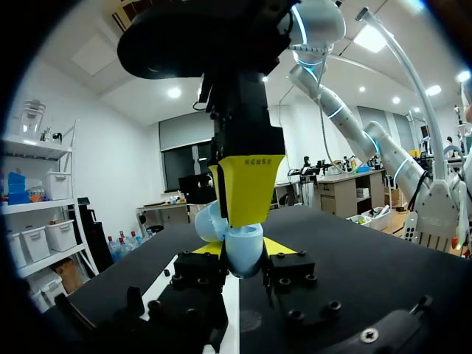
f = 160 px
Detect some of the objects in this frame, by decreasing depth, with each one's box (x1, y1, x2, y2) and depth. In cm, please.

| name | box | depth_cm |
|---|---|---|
| wooden desk | [136, 202, 189, 237] | 214.5 |
| black monitor | [178, 174, 216, 204] | 196.8 |
| wooden desk | [315, 170, 384, 218] | 154.8 |
| clear plastic bottle | [119, 237, 132, 258] | 122.1 |

